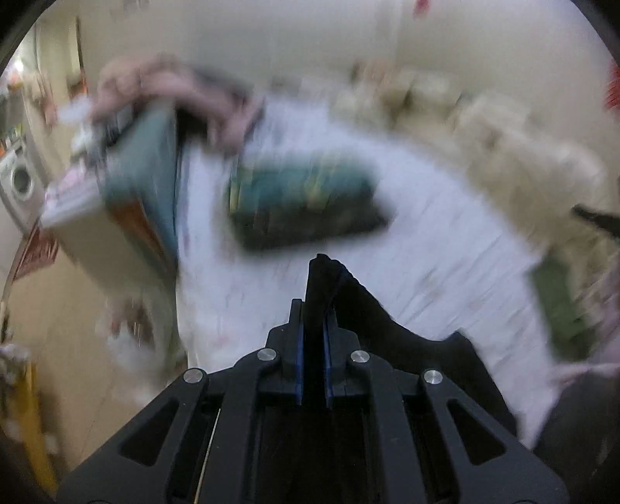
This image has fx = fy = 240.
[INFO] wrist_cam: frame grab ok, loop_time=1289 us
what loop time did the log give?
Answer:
1289 us
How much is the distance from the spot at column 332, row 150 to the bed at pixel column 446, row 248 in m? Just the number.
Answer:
0.468
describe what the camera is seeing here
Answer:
A blurry indoor view over a black gripper holding a dark cloth, with a white-covered bed behind it and a washing machine off to the left.
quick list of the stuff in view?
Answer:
gripper, dark cloth, bed, folded green and dark fabric, pink fabric, washing machine, plastic bag
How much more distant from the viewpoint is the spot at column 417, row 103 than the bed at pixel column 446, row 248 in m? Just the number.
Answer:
0.328
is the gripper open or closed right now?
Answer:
It's closed on a piece of dark cloth.
